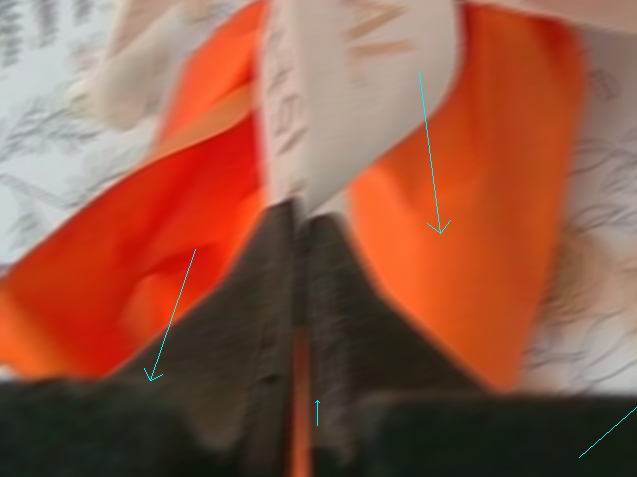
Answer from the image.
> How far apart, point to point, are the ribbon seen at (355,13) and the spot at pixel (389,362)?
~0.076m
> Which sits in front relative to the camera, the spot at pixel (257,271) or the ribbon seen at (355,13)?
The spot at pixel (257,271)
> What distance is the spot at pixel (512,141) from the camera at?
~0.219m
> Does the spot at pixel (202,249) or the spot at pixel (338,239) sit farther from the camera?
The spot at pixel (202,249)
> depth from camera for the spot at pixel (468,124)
~0.212m
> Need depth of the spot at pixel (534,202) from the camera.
~0.226m
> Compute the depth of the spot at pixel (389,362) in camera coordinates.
~0.089m
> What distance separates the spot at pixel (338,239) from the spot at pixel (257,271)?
~0.017m
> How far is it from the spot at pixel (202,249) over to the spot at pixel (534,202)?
~0.087m
